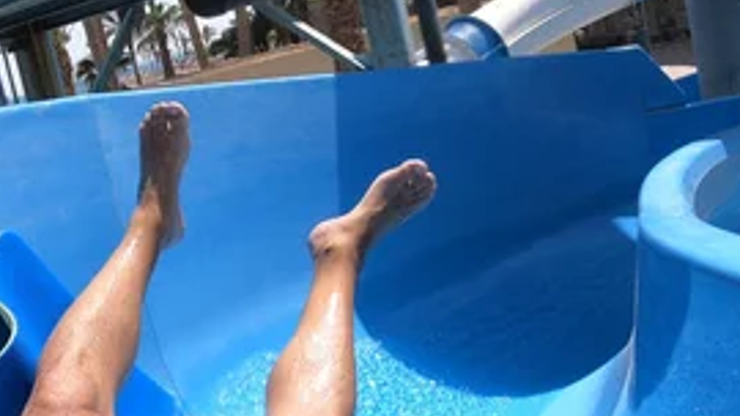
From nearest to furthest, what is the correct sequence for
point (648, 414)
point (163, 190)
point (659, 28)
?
point (648, 414), point (163, 190), point (659, 28)

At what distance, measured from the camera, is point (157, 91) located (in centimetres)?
380

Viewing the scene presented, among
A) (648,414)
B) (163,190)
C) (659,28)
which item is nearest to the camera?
(648,414)

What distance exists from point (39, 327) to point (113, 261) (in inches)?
15.3

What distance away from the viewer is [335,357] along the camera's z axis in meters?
2.27

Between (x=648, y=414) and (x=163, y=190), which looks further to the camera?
(x=163, y=190)

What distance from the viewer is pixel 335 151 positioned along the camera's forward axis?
4.80 meters

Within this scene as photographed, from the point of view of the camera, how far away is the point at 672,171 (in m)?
2.88

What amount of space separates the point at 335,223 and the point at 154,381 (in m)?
0.88

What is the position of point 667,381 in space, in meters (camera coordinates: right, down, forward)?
(0.54, 0.32, 2.22)

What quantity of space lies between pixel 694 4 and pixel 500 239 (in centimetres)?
315

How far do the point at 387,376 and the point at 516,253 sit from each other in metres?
1.69

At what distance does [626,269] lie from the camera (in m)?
5.12

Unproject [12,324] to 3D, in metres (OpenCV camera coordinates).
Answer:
(-0.84, 0.27, 2.76)

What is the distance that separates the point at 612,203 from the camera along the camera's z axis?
6.28 meters

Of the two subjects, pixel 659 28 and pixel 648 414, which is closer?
pixel 648 414

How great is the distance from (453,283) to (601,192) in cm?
168

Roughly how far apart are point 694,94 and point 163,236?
7069 mm

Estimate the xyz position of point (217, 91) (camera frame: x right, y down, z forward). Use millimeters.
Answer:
(-551, -421, 4261)

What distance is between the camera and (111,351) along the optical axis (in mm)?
2366

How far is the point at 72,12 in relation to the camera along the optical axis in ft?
29.4

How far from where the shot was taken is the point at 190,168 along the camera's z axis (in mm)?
3999
